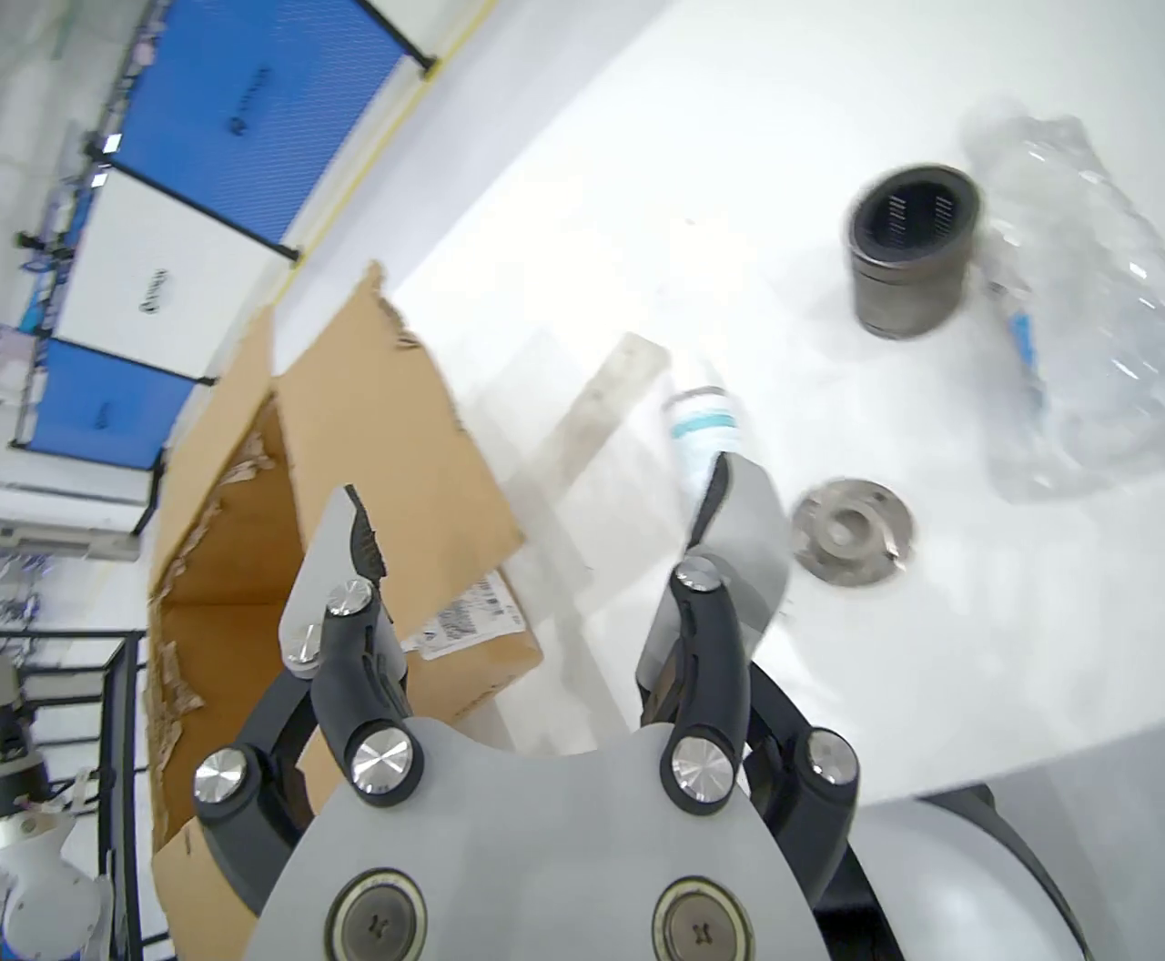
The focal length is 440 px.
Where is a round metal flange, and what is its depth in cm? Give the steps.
Location: (851, 529)
Edges: (852, 479), (852, 585)
Span in the image = 585 - 479 = 106 px
Actual span ≈ 5.5 cm
Depth = focal length · actual span / span in the image = 440 · 5.5 / 106 = 22.8 cm
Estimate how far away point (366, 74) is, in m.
2.101
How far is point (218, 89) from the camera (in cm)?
199.5
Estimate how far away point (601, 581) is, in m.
0.309
